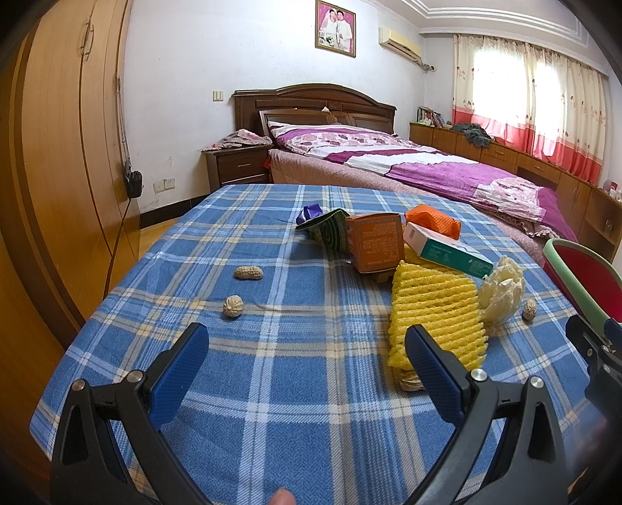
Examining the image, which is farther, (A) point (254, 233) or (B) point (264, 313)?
(A) point (254, 233)

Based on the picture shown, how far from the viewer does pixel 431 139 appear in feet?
9.114

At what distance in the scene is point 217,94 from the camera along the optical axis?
1.496 metres

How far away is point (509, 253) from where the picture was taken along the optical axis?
0.272 m

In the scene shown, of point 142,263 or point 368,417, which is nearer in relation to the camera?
point 368,417

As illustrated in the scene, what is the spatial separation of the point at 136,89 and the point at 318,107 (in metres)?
1.682

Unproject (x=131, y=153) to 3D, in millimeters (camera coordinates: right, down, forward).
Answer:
(-1343, -788, 1315)

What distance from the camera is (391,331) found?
140mm

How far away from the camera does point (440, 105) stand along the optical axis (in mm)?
2717

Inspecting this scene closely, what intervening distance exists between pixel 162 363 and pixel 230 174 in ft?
5.583

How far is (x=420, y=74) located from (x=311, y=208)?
4.002 meters

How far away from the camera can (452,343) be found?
0.128 meters

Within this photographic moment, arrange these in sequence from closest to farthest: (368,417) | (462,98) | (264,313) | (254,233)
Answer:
1. (368,417)
2. (264,313)
3. (254,233)
4. (462,98)

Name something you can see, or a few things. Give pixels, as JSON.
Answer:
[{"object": "yellow foam net", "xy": [435, 311]}]

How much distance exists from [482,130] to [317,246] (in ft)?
11.411

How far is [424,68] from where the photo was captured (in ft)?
8.303

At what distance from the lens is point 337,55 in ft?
6.077

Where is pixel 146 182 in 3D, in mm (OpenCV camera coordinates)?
(-1269, -583, 1496)
